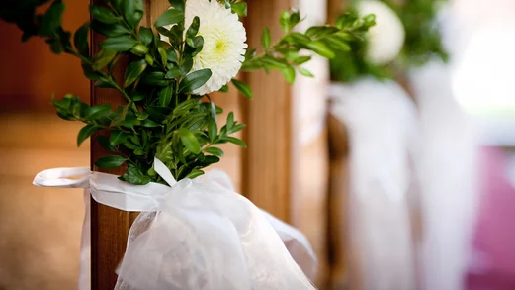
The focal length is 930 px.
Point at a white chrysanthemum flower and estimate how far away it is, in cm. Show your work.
Position in the image: (216, 42)
Endpoints: (210, 0), (224, 84)
Apparent size = sqrt((224 - 210)^2 + (84 - 0)^2) = 85 px
Real size ≈ 6.2 cm
Depth = focal length * real size / apparent size = 930 * 6.2 / 85 = 67.8 cm
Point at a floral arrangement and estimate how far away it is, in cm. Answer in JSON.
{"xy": [400, 1], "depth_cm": 158.4}
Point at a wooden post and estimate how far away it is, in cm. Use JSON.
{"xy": [268, 114], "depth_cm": 100.7}
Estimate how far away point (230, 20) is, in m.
0.67
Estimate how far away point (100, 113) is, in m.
0.63
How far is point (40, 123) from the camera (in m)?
0.77
